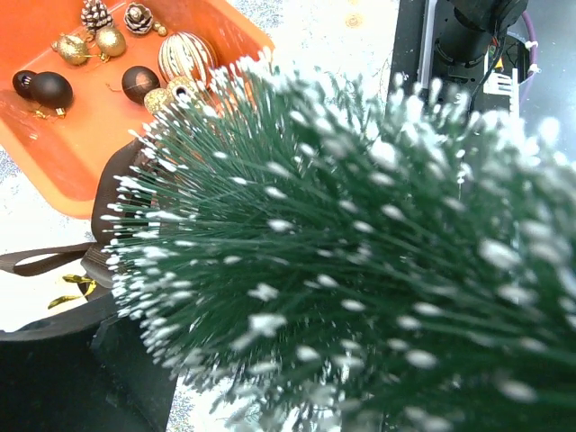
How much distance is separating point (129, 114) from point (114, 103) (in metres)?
0.03

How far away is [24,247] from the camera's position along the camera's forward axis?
430mm

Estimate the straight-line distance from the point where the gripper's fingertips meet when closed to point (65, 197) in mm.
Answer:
283

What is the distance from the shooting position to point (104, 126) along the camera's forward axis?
0.47 m

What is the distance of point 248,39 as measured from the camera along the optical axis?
1.281ft

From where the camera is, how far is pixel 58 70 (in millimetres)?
510

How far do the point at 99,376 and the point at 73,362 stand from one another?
0.01 metres

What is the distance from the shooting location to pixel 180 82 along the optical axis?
0.43 metres

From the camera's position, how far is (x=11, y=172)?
465 millimetres

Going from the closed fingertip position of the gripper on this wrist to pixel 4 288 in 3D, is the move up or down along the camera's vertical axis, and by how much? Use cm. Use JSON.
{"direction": "down", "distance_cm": 6.3}

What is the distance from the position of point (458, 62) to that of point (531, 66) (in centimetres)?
10.0

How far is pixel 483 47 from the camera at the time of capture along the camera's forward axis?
457mm

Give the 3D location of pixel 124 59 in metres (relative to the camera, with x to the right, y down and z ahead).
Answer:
(-0.243, -0.235, 0.512)

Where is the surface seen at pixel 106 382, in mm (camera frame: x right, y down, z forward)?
(-40, 35, 76)

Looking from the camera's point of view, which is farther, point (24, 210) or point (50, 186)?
point (24, 210)

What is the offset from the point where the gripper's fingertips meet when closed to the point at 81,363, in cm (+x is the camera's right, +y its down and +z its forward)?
(-3.8, 0.8, -8.3)

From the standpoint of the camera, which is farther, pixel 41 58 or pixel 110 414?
pixel 41 58

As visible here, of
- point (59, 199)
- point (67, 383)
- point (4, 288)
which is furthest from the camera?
point (4, 288)

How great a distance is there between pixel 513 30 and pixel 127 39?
22.42 inches

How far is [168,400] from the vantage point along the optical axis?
0.370 ft

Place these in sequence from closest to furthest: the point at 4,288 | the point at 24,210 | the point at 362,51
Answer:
the point at 4,288, the point at 24,210, the point at 362,51

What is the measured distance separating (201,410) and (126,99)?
412 mm

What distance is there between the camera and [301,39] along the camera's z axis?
51.7cm

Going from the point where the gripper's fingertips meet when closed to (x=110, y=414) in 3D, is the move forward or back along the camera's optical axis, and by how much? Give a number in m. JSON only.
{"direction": "back", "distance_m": 0.071}

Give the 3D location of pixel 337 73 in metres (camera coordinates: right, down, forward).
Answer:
(0.069, -0.206, 0.493)

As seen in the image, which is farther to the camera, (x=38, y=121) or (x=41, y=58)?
(x=41, y=58)

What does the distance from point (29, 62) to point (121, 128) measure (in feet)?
0.65
